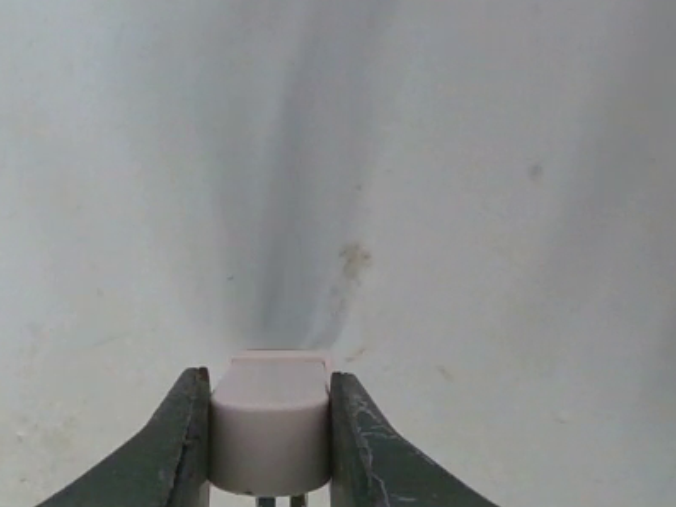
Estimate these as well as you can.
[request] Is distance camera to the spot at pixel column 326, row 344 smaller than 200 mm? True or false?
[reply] false
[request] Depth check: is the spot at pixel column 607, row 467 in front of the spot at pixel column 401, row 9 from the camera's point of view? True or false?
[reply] false
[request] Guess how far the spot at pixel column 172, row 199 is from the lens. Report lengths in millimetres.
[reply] 226 mm, roughly.
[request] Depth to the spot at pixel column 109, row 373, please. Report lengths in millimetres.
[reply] The spot at pixel column 109, row 373 sits about 229 mm away.
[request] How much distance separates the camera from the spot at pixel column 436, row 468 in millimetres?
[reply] It's 93 mm away.
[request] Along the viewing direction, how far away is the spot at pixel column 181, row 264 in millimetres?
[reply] Around 230 mm.
